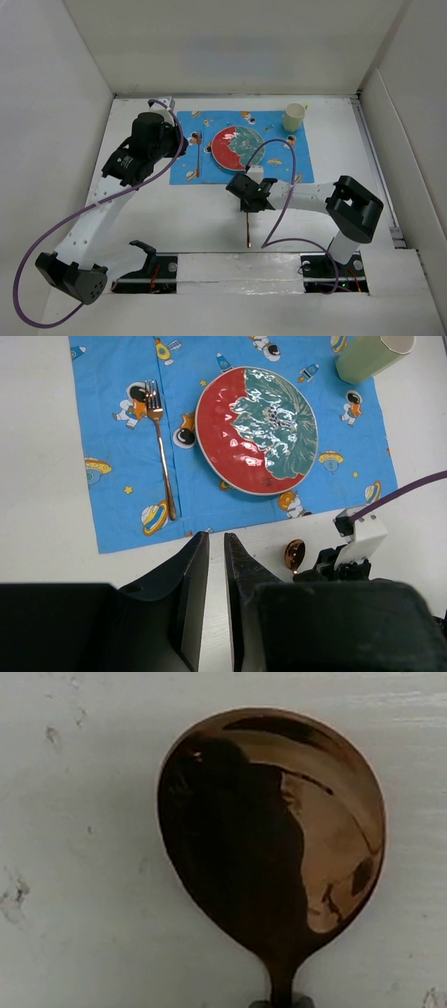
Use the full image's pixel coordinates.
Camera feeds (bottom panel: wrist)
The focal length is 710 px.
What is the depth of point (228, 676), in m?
0.123
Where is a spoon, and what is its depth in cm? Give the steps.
Location: (272, 833)
Endpoints: (199, 723), (349, 924)
Size in the image = sqrt((349 - 199)^2 + (924 - 723)^2) = 251 px
Actual size ≈ 4.5 cm
Distance from the camera = focal length * actual size / size in the image = 710 * 4.5 / 251 = 12.7 cm
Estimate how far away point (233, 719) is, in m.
0.124
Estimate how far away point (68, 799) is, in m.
0.134
